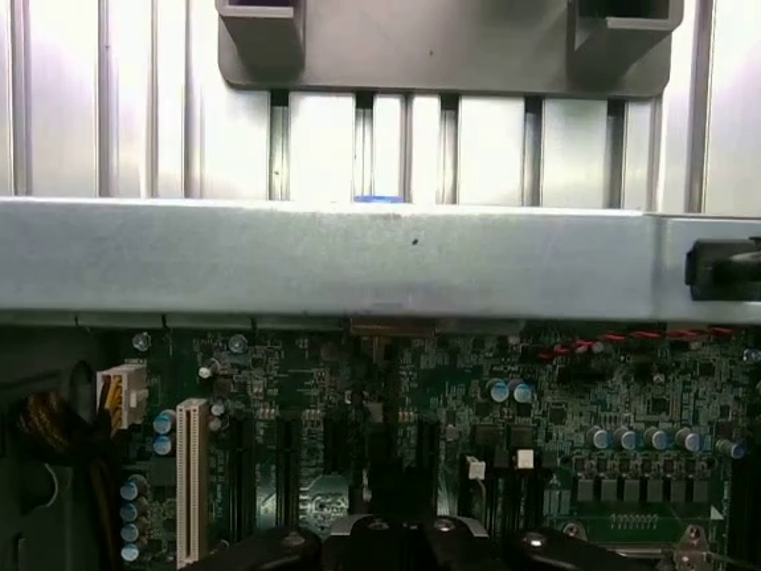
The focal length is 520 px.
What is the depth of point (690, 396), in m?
0.23
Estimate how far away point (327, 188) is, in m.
0.24
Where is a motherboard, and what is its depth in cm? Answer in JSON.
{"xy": [601, 433], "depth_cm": 22.6}
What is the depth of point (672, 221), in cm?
7.9
